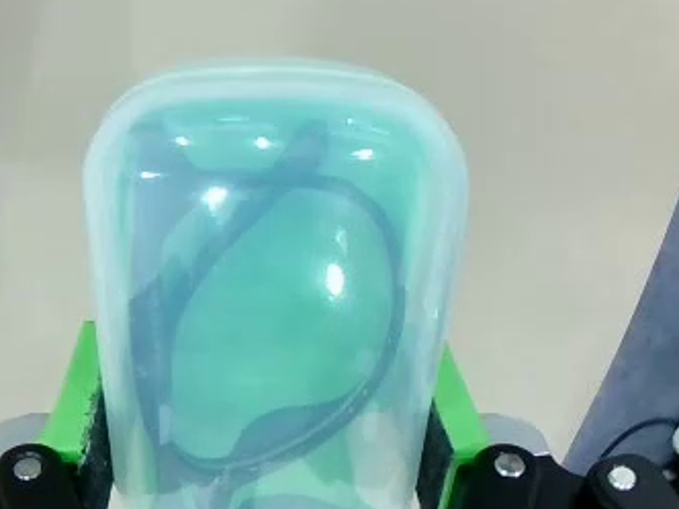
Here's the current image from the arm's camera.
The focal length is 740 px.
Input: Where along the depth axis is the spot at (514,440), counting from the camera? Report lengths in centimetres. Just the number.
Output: 11.6
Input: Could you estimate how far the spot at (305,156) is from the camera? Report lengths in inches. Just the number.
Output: 4.1
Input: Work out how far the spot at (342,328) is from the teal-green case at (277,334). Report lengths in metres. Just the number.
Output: 0.010
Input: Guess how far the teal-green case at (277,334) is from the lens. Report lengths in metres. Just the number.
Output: 0.113
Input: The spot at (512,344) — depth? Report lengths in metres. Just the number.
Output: 0.345
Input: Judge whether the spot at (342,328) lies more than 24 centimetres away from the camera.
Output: No
